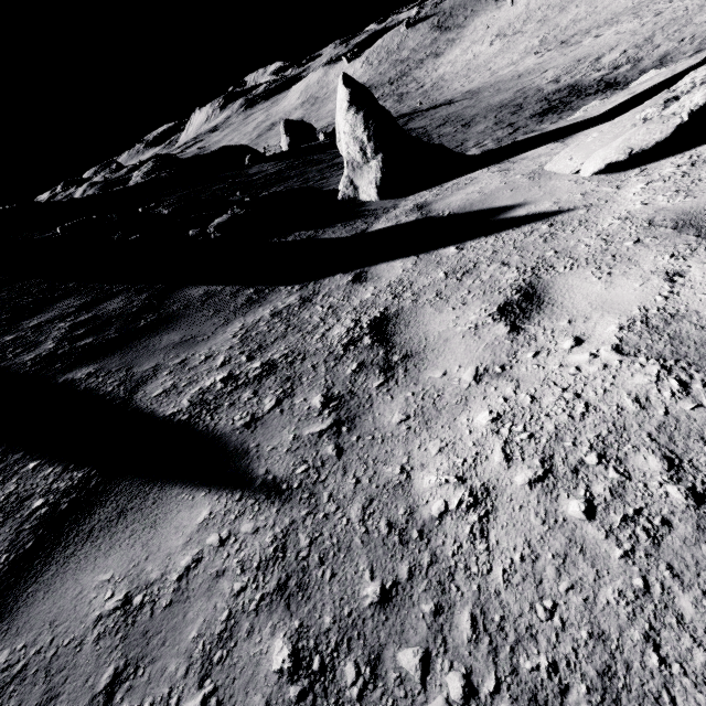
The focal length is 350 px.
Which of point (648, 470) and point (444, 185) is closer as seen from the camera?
point (648, 470)

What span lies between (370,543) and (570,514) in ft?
2.45

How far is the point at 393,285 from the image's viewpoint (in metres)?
3.51

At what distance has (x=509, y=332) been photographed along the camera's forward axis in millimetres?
2242

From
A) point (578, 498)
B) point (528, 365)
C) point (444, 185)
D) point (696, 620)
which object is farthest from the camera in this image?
point (444, 185)

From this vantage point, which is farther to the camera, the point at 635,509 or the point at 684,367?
the point at 684,367

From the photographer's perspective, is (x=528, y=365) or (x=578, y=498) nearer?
(x=578, y=498)

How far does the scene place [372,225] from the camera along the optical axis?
632 cm

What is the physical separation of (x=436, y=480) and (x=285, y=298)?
3.20m

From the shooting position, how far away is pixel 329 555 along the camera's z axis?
142cm

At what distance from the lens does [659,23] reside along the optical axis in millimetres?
21469

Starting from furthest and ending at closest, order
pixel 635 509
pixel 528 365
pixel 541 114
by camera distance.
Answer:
pixel 541 114 > pixel 528 365 > pixel 635 509

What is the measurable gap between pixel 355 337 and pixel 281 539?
5.63 feet

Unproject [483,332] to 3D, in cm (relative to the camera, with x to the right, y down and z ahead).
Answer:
(87, -14, 234)

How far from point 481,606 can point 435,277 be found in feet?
8.75

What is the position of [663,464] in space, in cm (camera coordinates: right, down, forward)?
(109, 39, 124)

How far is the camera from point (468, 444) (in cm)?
164

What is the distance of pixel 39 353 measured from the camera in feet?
13.2

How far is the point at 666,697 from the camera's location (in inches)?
34.1

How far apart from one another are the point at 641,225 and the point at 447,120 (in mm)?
22582

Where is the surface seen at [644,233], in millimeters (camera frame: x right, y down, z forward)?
(2060, -845, 2492)

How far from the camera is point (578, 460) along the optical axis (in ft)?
4.50

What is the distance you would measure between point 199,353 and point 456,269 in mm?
2575
